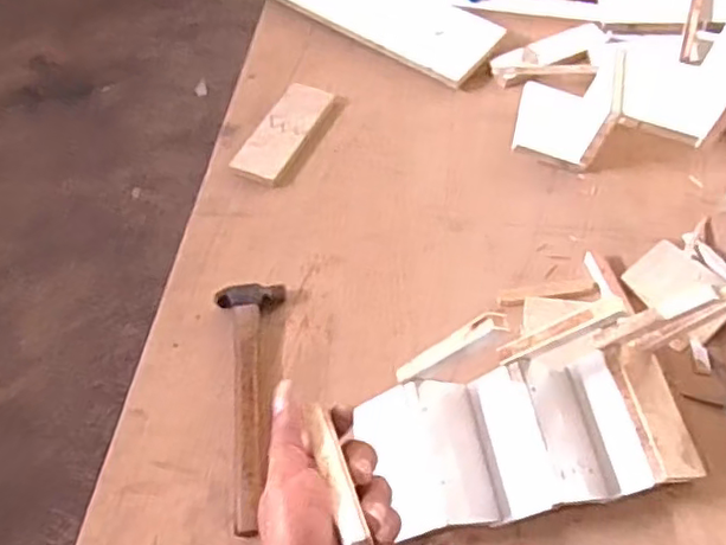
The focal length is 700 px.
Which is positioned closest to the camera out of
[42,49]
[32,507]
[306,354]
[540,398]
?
[540,398]

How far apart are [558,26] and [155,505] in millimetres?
928

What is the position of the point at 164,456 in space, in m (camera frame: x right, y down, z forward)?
(-0.225, 0.208, 0.810)

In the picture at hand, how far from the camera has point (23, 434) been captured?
1.521m

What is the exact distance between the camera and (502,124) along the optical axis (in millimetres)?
1034

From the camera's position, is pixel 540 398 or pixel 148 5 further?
pixel 148 5

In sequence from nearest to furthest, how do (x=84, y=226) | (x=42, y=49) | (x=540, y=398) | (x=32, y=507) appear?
(x=540, y=398) → (x=32, y=507) → (x=84, y=226) → (x=42, y=49)

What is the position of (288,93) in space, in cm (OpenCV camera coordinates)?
(-11.8, -28.4, 109.7)

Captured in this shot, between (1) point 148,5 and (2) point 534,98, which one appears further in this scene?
(1) point 148,5

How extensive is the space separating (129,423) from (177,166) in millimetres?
1200

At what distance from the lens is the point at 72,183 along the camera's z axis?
1.904 m

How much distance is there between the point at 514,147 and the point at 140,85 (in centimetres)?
146.2

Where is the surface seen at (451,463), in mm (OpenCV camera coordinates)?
(89, 191, 710)

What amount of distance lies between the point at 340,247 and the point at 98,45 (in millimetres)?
1607

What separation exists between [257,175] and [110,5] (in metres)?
1.582

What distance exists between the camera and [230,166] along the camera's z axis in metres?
1.023

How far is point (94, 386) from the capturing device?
157.2 centimetres

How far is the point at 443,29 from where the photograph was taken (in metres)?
1.154

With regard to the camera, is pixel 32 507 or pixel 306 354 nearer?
pixel 306 354

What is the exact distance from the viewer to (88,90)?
2078mm

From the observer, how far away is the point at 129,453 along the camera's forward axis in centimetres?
81.5

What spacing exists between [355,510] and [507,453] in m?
0.355

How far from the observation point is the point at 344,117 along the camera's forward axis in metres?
1.074
